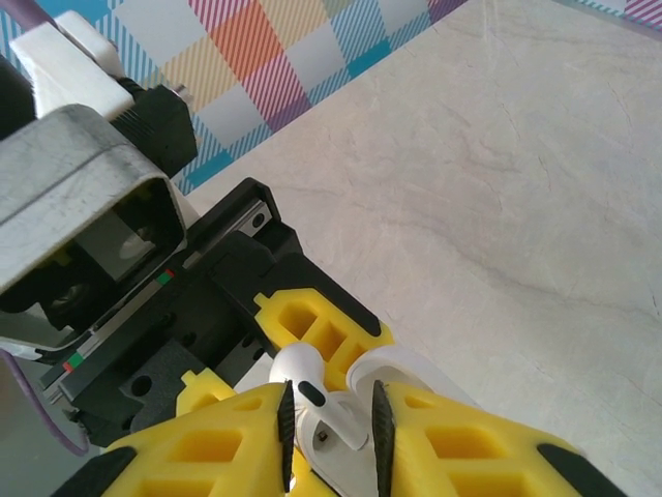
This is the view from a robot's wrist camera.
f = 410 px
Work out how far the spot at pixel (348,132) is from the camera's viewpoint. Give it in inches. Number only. 23.9
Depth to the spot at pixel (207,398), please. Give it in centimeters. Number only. 12.7
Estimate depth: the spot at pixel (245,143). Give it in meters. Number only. 0.732
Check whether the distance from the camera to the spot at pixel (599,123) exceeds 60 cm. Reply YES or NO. NO
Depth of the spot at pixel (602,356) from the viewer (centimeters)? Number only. 34.8
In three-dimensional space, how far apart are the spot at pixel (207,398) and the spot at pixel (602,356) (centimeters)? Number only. 35.7
